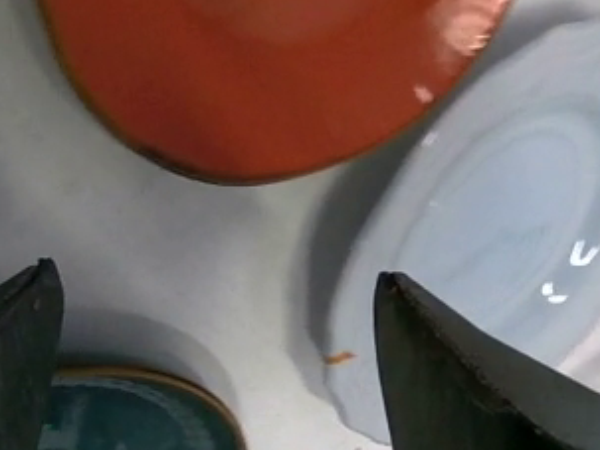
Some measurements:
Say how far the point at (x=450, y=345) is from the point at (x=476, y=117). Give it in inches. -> Roughly 4.3 in
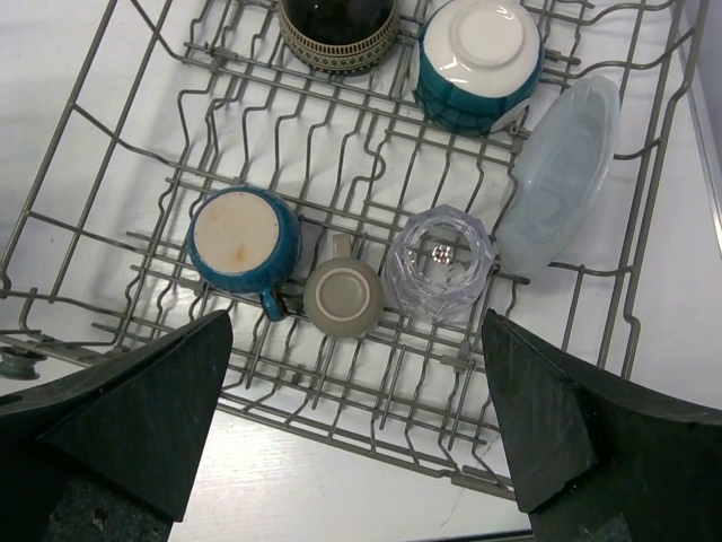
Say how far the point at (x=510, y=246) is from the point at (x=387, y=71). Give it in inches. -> Roughly 8.0 in
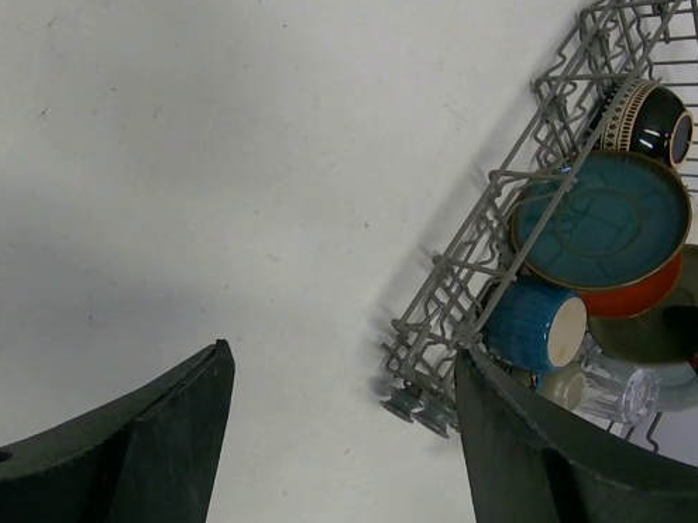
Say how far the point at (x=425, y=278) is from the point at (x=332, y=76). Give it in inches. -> Roughly 6.8 in
